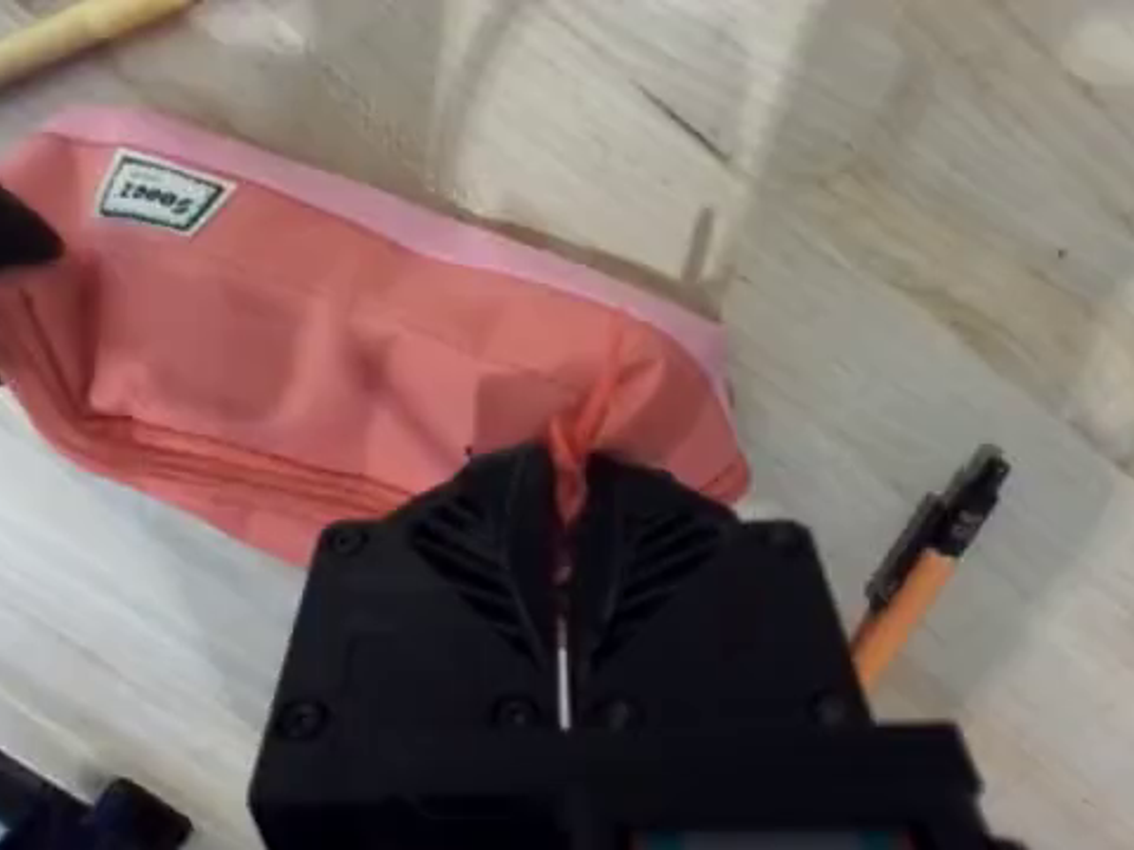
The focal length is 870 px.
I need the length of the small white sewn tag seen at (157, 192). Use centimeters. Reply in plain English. Around 3.3 cm, longest side.
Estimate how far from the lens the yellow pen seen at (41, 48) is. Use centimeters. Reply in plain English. 24.8 cm or so.
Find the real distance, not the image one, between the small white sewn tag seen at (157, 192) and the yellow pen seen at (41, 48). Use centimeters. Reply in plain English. That's roughly 6.6 cm.
